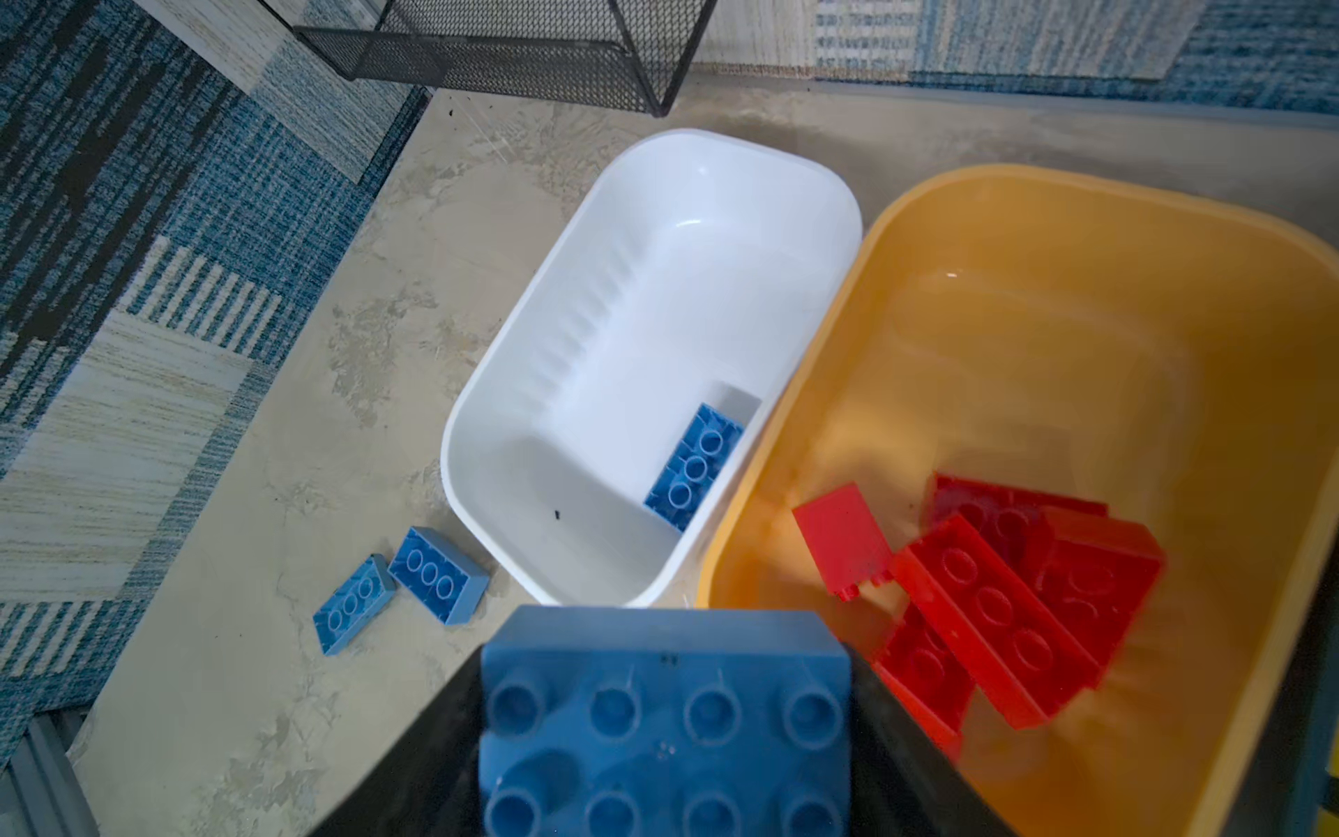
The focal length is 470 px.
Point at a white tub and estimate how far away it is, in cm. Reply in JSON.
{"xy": [671, 309], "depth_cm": 31.8}
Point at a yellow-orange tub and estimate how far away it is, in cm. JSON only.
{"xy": [1076, 335], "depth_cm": 22.9}
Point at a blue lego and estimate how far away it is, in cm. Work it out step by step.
Position in the image: (630, 713)
Endpoints: (487, 721), (847, 723)
Apparent span = √((847 − 487)² + (723 − 721)²) = 360 px
Actual span ≈ 5.2 cm
Distance = focal length × actual span ÷ apparent span = 470 × 5.2 ÷ 360 = 6.8 cm
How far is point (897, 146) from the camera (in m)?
0.296
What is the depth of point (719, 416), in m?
0.260
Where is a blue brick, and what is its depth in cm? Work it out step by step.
Position in the image: (443, 579)
Endpoints: (419, 599), (459, 551)
Apparent span = √((459 − 419)² + (599 − 551)²) = 62 px
Actual span ≈ 3.8 cm
Distance = focal length × actual span ÷ apparent span = 470 × 3.8 ÷ 62 = 28.8 cm
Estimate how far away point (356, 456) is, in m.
0.389
